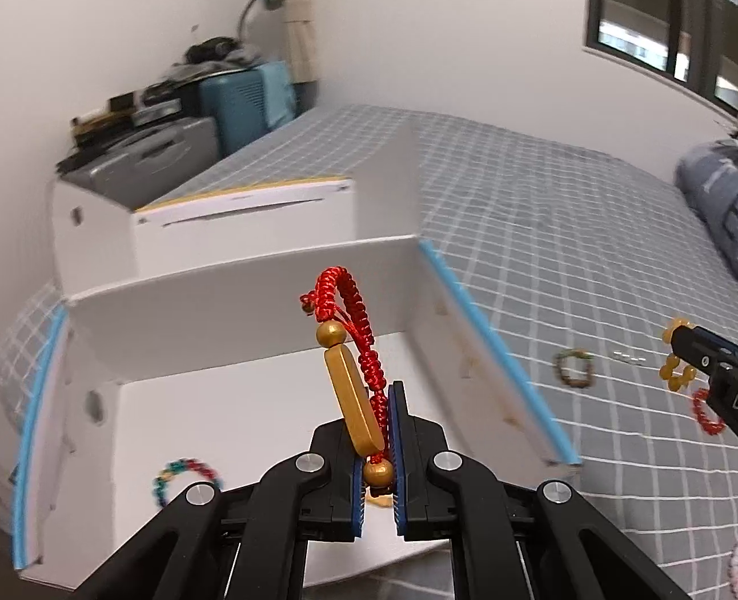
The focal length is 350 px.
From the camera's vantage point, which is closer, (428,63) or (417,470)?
(417,470)

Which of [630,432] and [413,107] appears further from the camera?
[413,107]

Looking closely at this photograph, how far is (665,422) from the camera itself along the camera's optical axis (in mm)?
279

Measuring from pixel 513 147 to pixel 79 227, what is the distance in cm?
111.3

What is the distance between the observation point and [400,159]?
0.342m

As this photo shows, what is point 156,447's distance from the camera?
0.260 meters

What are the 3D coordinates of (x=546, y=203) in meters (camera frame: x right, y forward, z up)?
(0.424, 0.743, 0.235)

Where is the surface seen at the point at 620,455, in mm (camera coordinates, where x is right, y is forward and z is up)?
(250, 258, -153)

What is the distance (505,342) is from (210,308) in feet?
1.030

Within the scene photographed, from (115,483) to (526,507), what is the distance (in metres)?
0.335

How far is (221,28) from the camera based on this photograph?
3.095ft

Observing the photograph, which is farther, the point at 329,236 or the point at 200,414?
the point at 329,236

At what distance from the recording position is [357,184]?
0.510m

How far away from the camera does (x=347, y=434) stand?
0.301 ft

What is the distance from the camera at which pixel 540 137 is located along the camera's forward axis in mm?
1047

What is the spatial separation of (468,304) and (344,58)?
1.273m

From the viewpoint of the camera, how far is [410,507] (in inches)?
2.55

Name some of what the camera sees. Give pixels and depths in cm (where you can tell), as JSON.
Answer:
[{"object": "gold bar", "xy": [351, 394], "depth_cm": 8.9}, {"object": "open white box", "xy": [242, 303], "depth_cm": 29.6}, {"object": "brown-green bracelet", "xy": [573, 368]}]
